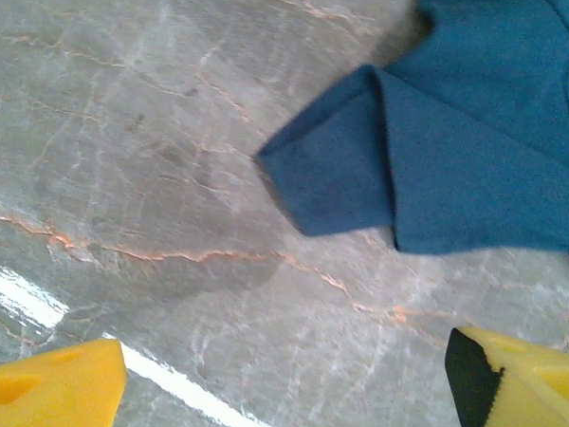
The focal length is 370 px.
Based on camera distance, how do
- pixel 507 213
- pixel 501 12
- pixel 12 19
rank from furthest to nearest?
pixel 507 213
pixel 501 12
pixel 12 19

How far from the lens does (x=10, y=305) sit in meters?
0.143

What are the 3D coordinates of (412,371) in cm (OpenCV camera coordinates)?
(6.8, 8.4, 20.0)

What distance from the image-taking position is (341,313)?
0.184 m

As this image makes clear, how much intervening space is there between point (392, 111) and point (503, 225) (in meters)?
0.095

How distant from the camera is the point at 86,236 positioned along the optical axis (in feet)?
0.484

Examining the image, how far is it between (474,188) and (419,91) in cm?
6.2

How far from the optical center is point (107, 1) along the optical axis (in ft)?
0.462

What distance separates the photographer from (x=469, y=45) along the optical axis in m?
0.165

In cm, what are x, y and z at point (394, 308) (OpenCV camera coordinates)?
(5.7, 4.9, 19.2)

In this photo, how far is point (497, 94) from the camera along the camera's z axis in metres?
0.188

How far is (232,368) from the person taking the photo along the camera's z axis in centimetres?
17.1

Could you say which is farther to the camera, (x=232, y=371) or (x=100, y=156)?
(x=232, y=371)

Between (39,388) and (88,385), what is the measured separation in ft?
0.041

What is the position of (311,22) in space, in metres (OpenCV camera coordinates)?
(0.012, -0.085, 0.164)

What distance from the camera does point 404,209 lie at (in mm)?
183

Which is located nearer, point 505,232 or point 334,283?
point 334,283

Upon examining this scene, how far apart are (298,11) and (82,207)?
123mm

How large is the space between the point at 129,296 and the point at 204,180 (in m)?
0.058

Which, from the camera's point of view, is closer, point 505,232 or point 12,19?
point 12,19

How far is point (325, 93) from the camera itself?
0.552 feet

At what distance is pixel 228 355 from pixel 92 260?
72 mm

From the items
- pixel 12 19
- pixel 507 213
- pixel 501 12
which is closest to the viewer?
pixel 12 19
